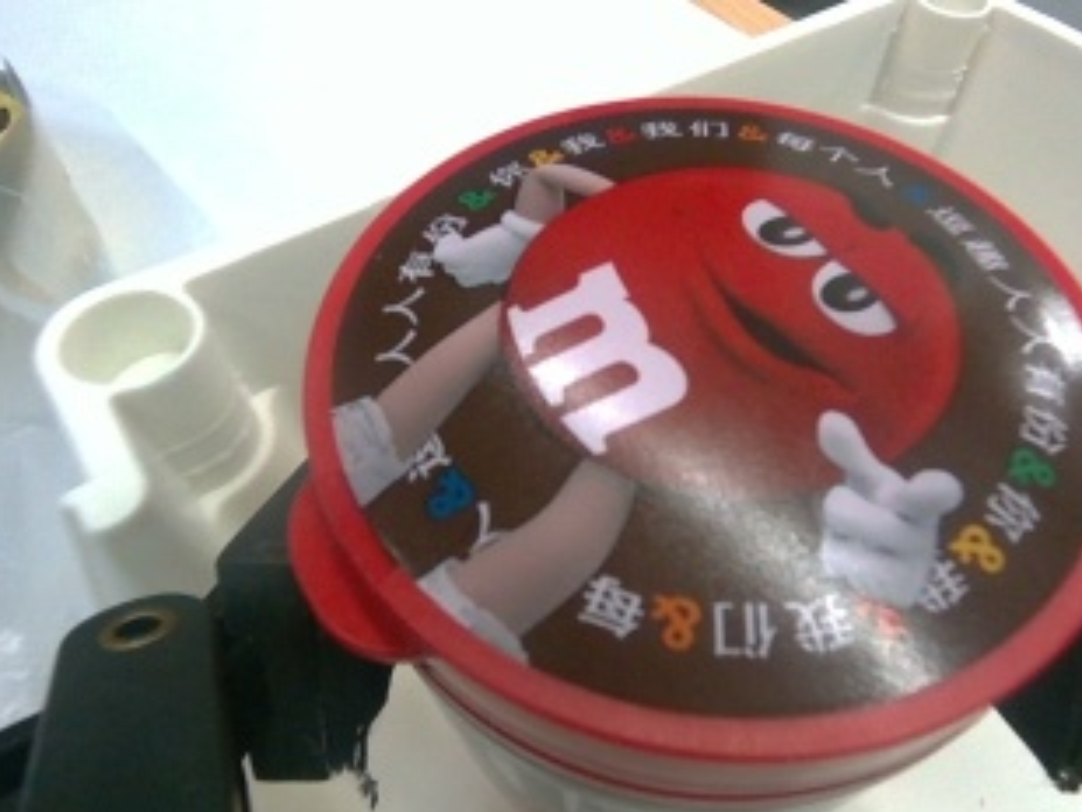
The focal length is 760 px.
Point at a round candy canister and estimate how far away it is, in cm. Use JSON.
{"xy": [719, 498], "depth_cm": 6.1}
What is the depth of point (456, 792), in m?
0.138
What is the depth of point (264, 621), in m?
0.068
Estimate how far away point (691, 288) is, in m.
0.074
